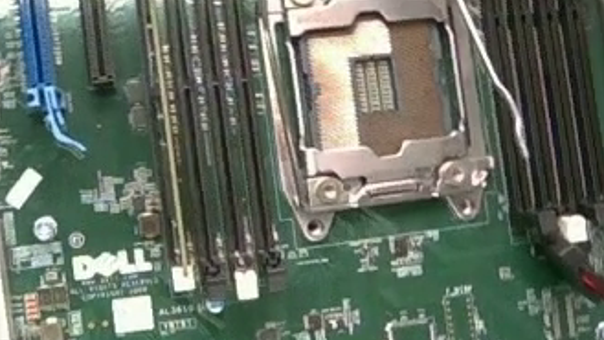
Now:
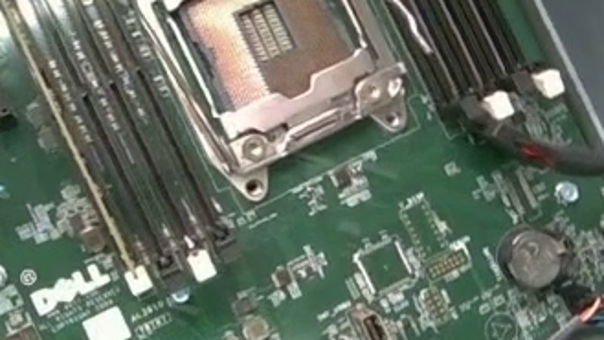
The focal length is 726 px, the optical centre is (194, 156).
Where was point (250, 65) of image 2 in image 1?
[350, 111]
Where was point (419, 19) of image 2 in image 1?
[522, 121]
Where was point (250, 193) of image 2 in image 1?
[309, 232]
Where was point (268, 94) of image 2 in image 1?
[358, 145]
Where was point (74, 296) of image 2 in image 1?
[113, 273]
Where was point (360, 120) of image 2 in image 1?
[436, 198]
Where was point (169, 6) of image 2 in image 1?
[292, 31]
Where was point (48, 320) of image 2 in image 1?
[81, 287]
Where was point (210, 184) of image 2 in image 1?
[275, 211]
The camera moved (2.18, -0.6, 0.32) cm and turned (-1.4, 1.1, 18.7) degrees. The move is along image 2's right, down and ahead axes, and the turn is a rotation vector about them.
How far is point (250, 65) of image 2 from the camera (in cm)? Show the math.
Same point in image 1: (350, 111)
Lens distortion: small
Corrected for the turn = (350, 111) rotated by (1.4, -1.1, -18.7) degrees = (311, 48)
Shift in x = 311 − 250 = 61 px
Pixels from centre = 311 − 194 = 117 px
Depth = (focal length × move right − pixels from centre × move ahead) ÷ shift = (726 × 2.18 − 117 × 0.32) ÷ 61 = (1582.68 − 37.44) ÷ 61 = 1545.24 ÷ 61 = 25.3 cm
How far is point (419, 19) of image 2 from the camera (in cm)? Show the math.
Same point in image 1: (522, 121)
Lens distortion: small
Corrected for the turn = (522, 121) rotated by (1.4, -1.1, -18.7) degrees = (475, 3)
Shift in x = 475 − 419 = 56 px
Pixels from centre = 475 − 194 = 281 px
Depth = (focal length × move right − pixels from centre × move ahead) ÷ shift = (726 × 2.18 − 281 × 0.32) ÷ 56 = (1582.68 − 89.92) ÷ 56 = 1492.76 ÷ 56 = 26.7 cm
